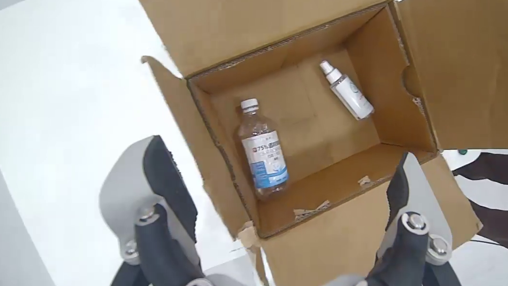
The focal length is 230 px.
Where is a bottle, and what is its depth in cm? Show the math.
Position in the image: (257, 133)
Edges: (247, 100), (275, 192)
Size in pixels = sqrt((275 - 247)^2 + (192 - 100)^2) = 96 px
Real size ≈ 16.9 cm
Distance from the camera = focal length * real size / size in pixels = 230 * 16.9 / 96 = 40.5 cm
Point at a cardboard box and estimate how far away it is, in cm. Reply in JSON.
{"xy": [247, 6], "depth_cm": 25.4}
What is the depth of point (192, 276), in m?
0.064
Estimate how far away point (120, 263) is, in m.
0.433
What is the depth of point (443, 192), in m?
0.327
